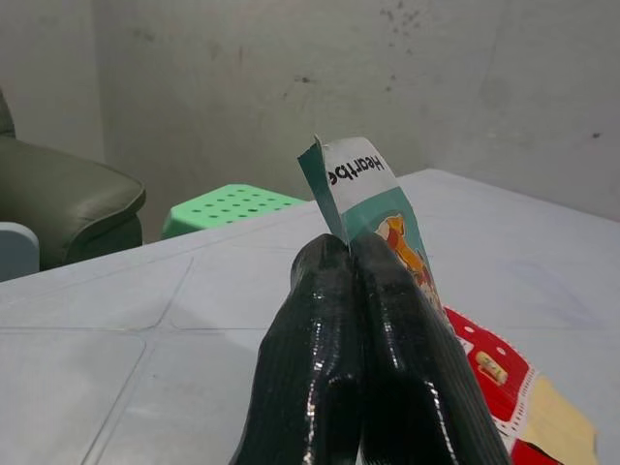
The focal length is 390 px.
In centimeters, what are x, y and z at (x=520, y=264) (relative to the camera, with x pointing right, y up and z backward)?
(21.4, -3.8, -39.1)

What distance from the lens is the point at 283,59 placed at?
2.950 feet

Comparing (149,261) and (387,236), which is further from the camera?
(149,261)

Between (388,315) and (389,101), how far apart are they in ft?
2.689

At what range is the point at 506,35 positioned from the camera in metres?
0.741

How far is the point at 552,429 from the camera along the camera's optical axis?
0.168m

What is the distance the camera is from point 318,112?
2.894 feet

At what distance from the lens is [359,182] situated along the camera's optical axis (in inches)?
4.88

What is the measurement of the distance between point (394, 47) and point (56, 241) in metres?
0.793

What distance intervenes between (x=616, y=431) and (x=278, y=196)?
27.97 inches

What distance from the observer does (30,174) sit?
2.894ft

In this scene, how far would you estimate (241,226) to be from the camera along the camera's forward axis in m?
0.369

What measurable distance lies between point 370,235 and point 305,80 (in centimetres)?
84.7

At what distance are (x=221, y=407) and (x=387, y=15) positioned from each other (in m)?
0.820

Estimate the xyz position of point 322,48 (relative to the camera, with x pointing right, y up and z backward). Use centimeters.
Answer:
(3.2, 38.5, -85.1)

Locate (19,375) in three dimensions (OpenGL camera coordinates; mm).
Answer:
(-131, -68, -180)

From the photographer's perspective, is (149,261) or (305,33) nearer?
(149,261)

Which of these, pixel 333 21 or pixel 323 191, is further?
pixel 333 21

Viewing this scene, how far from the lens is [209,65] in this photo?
103.1 cm

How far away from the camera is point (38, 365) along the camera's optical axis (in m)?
0.186

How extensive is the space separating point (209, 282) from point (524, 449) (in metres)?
0.201

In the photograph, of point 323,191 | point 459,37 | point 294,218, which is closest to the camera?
point 323,191

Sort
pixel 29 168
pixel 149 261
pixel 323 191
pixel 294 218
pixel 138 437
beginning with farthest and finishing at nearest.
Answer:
pixel 29 168 → pixel 294 218 → pixel 149 261 → pixel 138 437 → pixel 323 191
